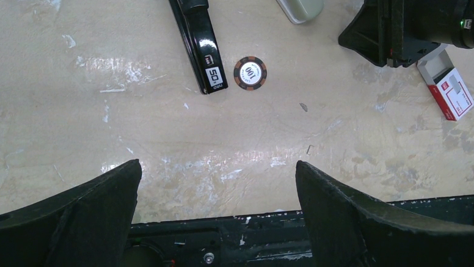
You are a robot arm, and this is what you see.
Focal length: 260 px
the poker chip at <250, 73> distance (gripper tips): 7 inches
